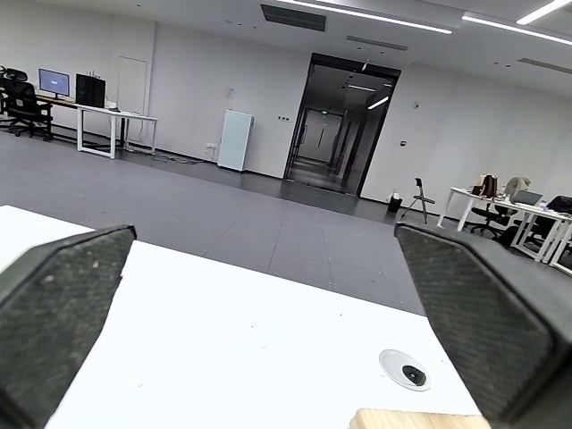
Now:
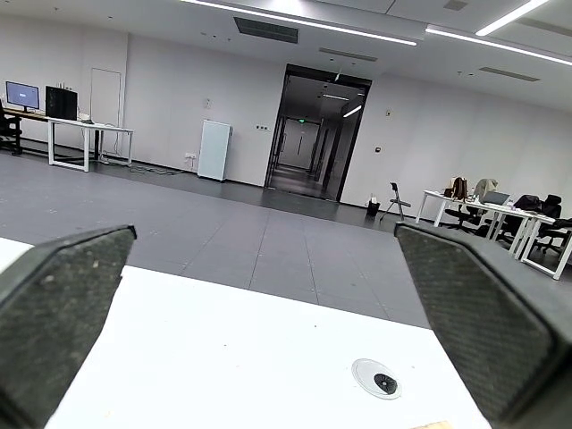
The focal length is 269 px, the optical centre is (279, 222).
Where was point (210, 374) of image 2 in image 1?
[235, 357]
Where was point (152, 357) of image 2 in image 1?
[178, 335]
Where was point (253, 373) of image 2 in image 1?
[277, 358]
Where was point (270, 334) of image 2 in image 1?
[293, 322]
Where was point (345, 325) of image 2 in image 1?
[370, 318]
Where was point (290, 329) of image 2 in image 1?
[313, 318]
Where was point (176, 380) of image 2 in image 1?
[202, 360]
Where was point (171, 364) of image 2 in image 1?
[197, 344]
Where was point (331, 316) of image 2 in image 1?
[355, 308]
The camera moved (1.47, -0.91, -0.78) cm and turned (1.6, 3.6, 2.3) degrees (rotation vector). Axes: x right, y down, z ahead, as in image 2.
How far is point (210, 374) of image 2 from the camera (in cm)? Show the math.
In image 1: (235, 357)
Lens distortion: small
With the camera's turn undone = (235, 357) rotated by (-1.6, -3.6, -2.3) degrees = (222, 370)
Disparity in x = 222 - 210 = 12 px
Pixels from centre = 222 - 279 = -57 px
Depth = (focal length * move right - pixels from centre * move ahead) / disparity = (269 * 1.47 - (-57) * (-0.78)) / 12 = (395.43 - 44.46) / 12 = 350.97 / 12 = 29.2 cm
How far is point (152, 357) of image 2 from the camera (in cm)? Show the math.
In image 1: (178, 335)
Lens distortion: small
With the camera's turn undone = (178, 335) rotated by (-1.6, -3.6, -2.3) degrees = (162, 352)
Disparity in x = 162 - 152 = 10 px
Pixels from centre = 162 - 279 = -117 px
Depth = (focal length * move right - pixels from centre * move ahead) / disparity = (269 * 1.47 - (-117) * (-0.78)) / 10 = (395.43 - 91.26) / 10 = 304.17 / 10 = 30.4 cm
